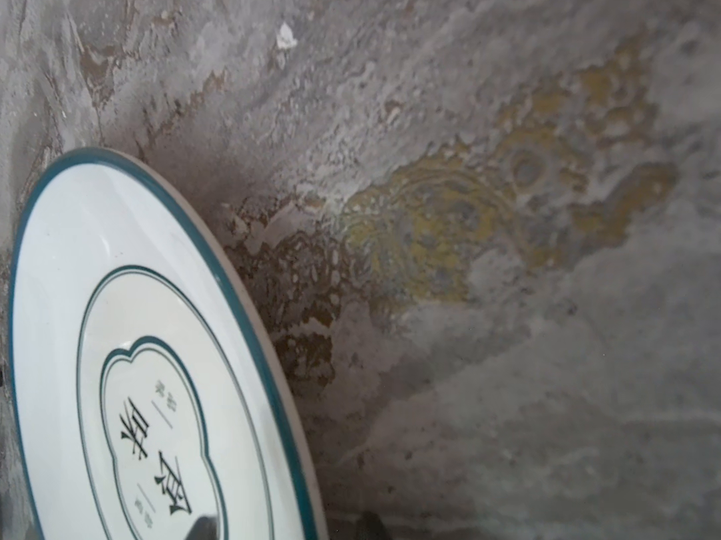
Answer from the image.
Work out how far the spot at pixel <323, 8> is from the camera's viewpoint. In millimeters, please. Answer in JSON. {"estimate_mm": 101}
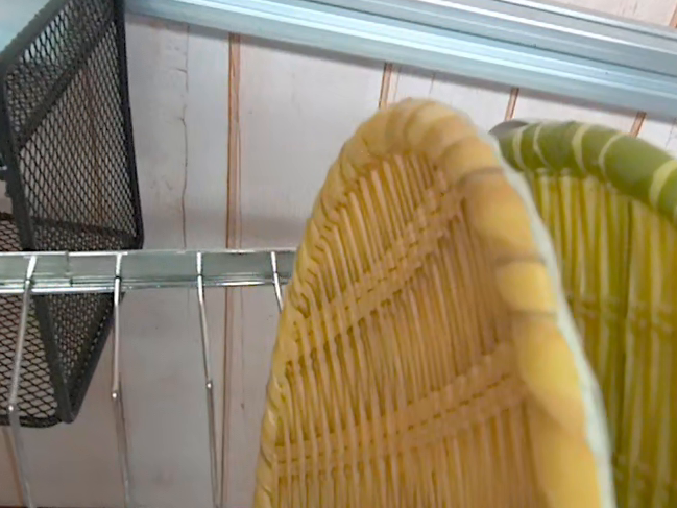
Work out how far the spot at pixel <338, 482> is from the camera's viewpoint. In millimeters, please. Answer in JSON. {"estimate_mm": 156}
